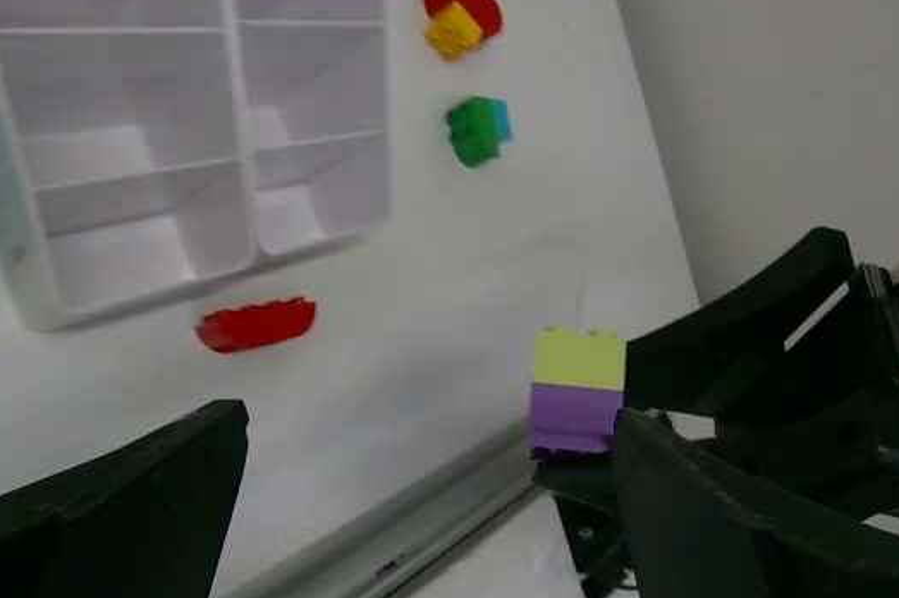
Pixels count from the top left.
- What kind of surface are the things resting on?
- A smooth white tabletop
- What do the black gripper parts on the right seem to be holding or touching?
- They seem to be holding a pair of stacked toy bricks, yellow-green above purple.
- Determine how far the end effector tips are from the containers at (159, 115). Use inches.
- 11.1 inches
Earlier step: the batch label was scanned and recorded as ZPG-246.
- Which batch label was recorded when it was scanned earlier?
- ZPG-246
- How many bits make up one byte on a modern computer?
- Eight bits
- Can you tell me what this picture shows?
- Black gripper parts reach over a white surface with colourful toy bricks and a pale, divided plastic tray on it.
